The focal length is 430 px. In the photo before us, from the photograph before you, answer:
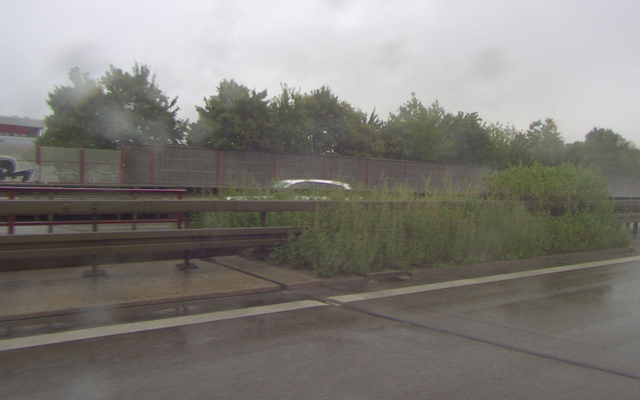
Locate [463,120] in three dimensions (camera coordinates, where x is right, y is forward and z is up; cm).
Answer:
(1412, 4164, 756)

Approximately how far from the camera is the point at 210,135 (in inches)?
1077

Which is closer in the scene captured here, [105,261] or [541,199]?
[105,261]

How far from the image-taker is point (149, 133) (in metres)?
28.5

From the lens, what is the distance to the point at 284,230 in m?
7.36

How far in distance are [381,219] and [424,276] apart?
4.25 ft

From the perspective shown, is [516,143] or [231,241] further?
[516,143]

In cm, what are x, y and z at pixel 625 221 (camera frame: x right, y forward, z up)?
(865, 1203, -59)

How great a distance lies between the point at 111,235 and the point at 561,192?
11.2 meters

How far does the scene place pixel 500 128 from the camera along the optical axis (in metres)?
44.3

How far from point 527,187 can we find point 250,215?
7.61 metres

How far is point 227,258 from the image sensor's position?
297 inches

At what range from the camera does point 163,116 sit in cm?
2665

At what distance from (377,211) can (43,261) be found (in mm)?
5655

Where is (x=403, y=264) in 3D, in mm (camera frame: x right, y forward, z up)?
(1521, 7802, -1136)

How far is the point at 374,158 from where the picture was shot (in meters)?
34.1

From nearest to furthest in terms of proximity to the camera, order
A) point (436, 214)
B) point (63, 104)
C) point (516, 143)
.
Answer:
point (436, 214), point (63, 104), point (516, 143)

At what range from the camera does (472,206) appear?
9.94 meters

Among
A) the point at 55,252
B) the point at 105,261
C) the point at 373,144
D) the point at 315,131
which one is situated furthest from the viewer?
the point at 373,144

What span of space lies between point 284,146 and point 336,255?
25691mm

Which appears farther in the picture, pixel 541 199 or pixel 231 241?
pixel 541 199

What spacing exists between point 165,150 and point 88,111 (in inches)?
185

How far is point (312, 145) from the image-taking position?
3260 centimetres
